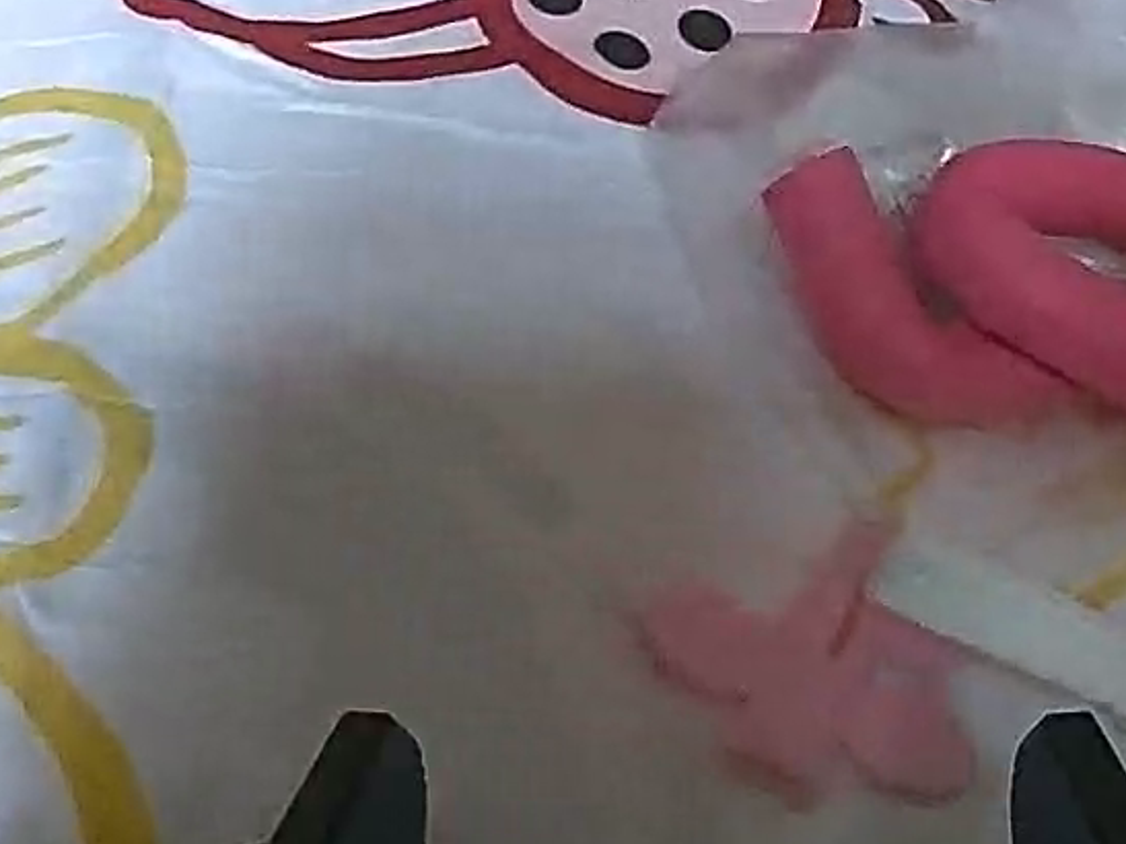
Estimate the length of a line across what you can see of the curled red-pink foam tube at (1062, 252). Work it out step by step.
Physical size ≈ 4.2 cm
Edges: (1027, 421), (1086, 145)
Apparent size = sqrt((1086 - 1027)^2 + (421 - 145)^2) = 282 px
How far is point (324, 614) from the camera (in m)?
0.144
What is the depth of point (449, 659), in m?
0.145
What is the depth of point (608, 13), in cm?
23.4
